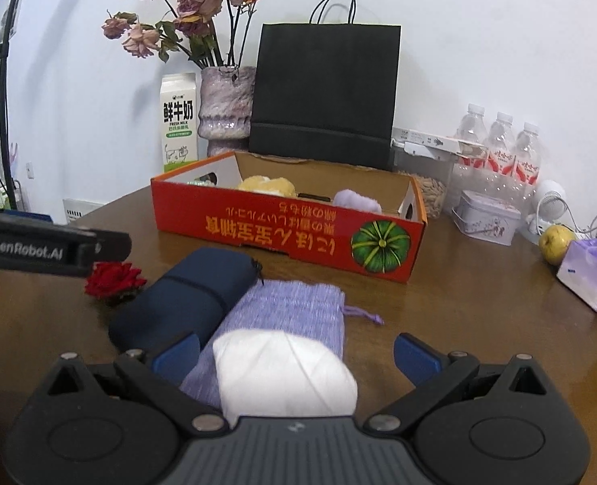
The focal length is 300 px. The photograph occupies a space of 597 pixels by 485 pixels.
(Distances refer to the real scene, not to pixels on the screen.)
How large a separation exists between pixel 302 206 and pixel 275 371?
17.5 cm

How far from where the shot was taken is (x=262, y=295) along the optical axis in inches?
10.16

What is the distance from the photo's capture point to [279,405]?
152 mm

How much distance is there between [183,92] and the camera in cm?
50.4

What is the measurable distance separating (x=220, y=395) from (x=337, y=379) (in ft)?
0.23

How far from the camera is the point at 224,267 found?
254 mm

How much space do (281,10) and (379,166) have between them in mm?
422

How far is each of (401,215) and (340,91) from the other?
232 millimetres

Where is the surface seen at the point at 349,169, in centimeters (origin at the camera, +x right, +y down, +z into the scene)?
(8.6, -12.4, 49.6)

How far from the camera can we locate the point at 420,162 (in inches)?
18.55

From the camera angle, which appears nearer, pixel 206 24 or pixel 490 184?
pixel 206 24

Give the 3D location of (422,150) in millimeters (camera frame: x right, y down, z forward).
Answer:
(203, -154, 449)

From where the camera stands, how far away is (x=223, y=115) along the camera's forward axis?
0.53 meters

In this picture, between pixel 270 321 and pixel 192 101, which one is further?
pixel 192 101

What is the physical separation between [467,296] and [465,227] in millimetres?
199

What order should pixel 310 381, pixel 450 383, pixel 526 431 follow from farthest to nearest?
1. pixel 310 381
2. pixel 450 383
3. pixel 526 431

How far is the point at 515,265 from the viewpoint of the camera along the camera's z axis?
0.37 metres

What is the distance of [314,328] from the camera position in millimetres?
226

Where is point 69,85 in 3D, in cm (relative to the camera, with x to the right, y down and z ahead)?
(-85.3, -61.4, 76.1)

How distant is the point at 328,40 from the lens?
42.9cm

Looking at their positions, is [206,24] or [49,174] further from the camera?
[49,174]

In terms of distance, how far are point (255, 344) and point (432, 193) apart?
1.385 ft

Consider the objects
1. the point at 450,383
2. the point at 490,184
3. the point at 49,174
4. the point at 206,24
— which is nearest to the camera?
the point at 450,383
